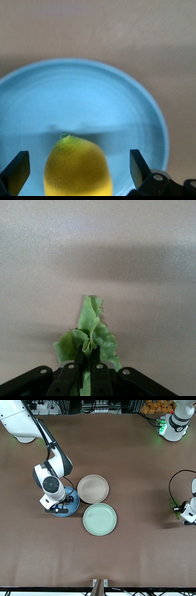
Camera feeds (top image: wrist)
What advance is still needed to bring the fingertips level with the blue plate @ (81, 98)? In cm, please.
2.1 cm.

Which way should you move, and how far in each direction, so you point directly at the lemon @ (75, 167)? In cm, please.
0.2 cm left and 0.0 cm down.

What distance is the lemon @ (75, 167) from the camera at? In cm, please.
Somewhere near 13.9 cm.

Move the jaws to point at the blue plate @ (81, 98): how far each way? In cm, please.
The move is 0.1 cm right and 4.9 cm up.

